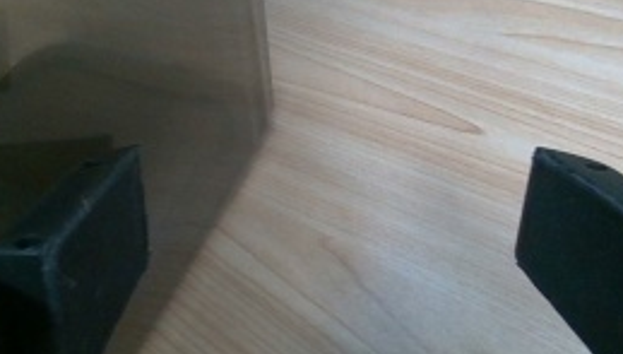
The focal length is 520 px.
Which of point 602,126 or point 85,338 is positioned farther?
point 602,126

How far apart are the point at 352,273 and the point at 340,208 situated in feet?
0.070

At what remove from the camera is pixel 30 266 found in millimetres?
63

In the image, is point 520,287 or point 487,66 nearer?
point 520,287

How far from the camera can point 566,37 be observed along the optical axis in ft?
0.624

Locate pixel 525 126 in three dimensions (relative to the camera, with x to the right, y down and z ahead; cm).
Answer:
(6.8, -1.6, 17.0)

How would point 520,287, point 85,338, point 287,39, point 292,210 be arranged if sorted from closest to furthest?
1. point 85,338
2. point 520,287
3. point 292,210
4. point 287,39

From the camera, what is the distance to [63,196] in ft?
0.255

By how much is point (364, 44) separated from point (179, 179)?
0.087m

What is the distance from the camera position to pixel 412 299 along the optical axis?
5.61 inches

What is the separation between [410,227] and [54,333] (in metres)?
0.108

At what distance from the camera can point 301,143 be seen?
17.6 cm

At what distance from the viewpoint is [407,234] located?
15.3 cm

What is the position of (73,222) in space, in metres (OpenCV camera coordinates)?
(-0.033, 0.006, 0.071)

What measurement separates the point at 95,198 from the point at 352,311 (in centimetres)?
8.4

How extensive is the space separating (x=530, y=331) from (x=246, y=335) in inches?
2.85

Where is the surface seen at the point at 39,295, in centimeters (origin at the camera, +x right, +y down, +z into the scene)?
(-3.4, 1.5, 6.5)

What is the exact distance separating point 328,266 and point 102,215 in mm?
82

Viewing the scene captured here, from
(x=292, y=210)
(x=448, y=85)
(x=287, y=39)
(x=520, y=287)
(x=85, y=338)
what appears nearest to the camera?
(x=85, y=338)

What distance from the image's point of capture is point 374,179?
16.5cm

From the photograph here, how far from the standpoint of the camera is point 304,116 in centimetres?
18.3

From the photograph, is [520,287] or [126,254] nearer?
[126,254]

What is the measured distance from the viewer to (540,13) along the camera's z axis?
0.652 ft
